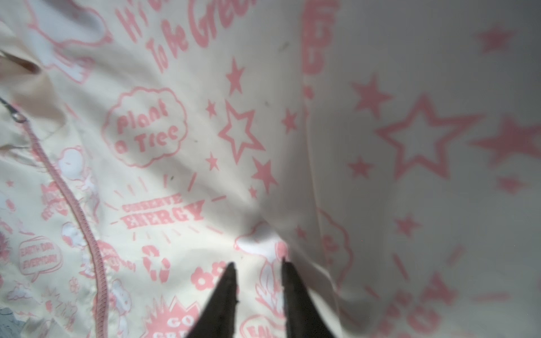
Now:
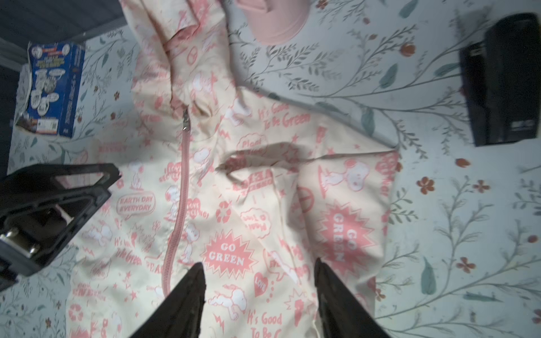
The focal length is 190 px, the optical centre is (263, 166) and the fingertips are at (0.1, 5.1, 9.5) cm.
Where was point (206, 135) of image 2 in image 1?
[53, 121]
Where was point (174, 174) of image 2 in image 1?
[57, 204]
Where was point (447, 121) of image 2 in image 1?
out of view
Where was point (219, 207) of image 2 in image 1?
[144, 254]
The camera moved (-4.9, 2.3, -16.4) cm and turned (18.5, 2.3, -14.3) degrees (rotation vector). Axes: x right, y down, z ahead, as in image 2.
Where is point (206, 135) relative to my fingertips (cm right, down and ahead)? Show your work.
Same point in image 1: (53, 121)
Lens distortion: small
Corrected for the turn = (53, 121) rotated by (-18.5, -2.3, 14.3) degrees = (60, 132)
Shift in x = 60 − 206 = -146 px
Pixels from centre = 60 − 263 = -203 px
Depth = (focal length × move right − pixels from centre × move ahead) / shift = (190 × (-4.9) − (-203) × (-16.4)) / (-146) = (-931 − 3329.2) / (-146) = -4260.2 / (-146) = 29.2 cm
Right of the camera ≈ -8.8 cm
Down from the camera ≈ -4.5 cm
From the fingertips = (right, down, depth) − fingertips = (-8.8, -4.5, 29.2) − (0.1, 5.1, 9.5) = (-8.9, -9.6, 19.7) cm
Is that point where the fingertips would close? no
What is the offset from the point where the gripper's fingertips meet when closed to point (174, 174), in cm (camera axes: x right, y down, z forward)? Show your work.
Same point in image 1: (57, 204)
Lens distortion: small
Corrected for the turn = (57, 204) rotated by (-18.5, -2.3, 14.3) degrees = (10, 214)
Shift in x = 10 − 174 = -164 px
Pixels from centre = 10 − 263 = -253 px
Depth = (focal length × move right − pixels from centre × move ahead) / shift = (190 × (-4.9) − (-253) × (-16.4)) / (-164) = (-931 − 4149.2) / (-164) = -5080.2 / (-164) = 31.0 cm
Right of the camera = (x − centre x) × depth / focal length = (174 − 263) × 31.0 / 190 = -14.5 cm
Down from the camera = (y − centre y) × depth / focal length = (174 − 166) × 31.0 / 190 = 1.3 cm
From the fingertips = (right, down, depth) − fingertips = (-14.5, 1.3, 31.0) − (0.1, 5.1, 9.5) = (-14.6, -3.8, 21.5) cm
Is that point where the fingertips would close? no
